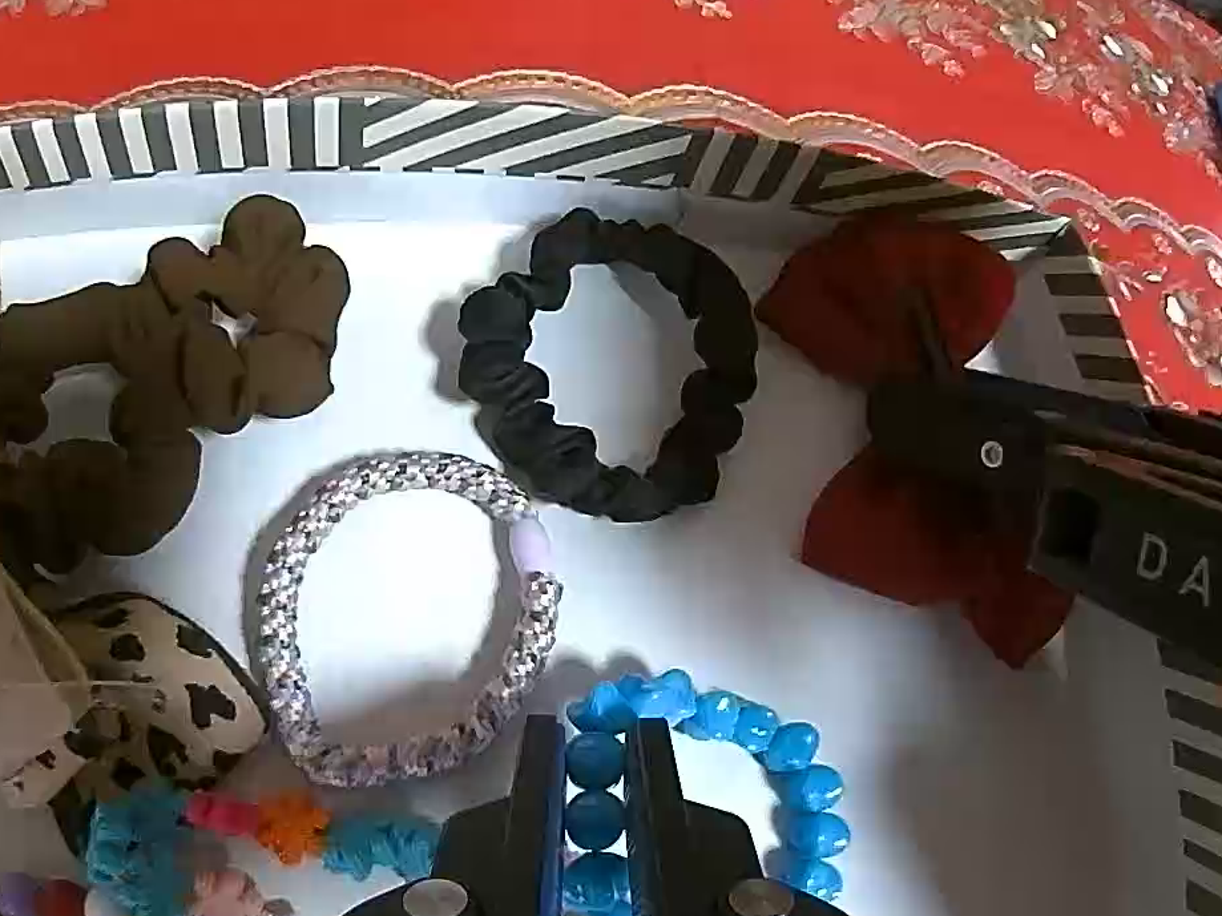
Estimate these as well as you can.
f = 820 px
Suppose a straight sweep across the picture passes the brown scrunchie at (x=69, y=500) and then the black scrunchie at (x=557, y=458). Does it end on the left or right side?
right
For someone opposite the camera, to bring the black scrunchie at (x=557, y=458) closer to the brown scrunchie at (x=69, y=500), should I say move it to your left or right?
right
